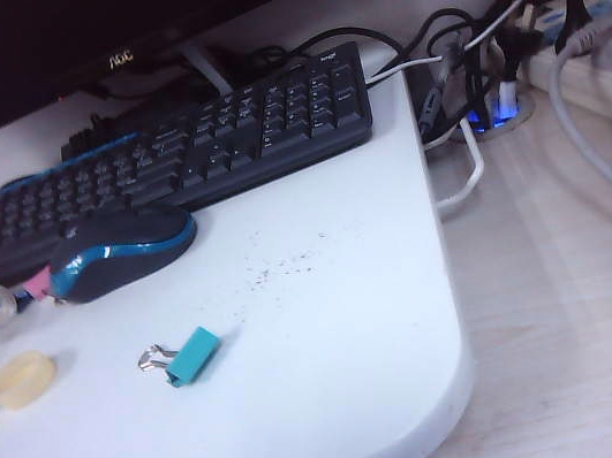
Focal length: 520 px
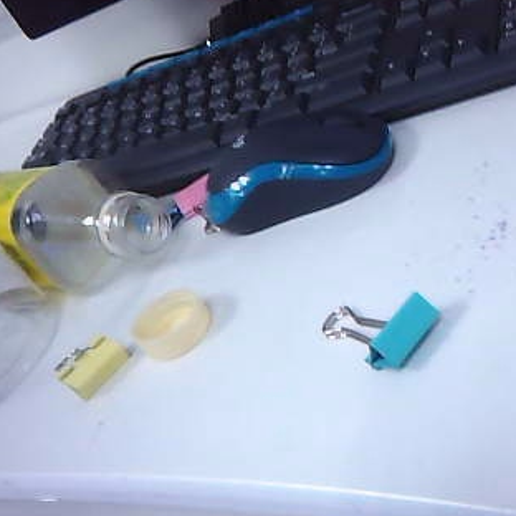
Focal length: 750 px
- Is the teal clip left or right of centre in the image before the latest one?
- left
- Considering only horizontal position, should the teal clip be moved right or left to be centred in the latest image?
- left
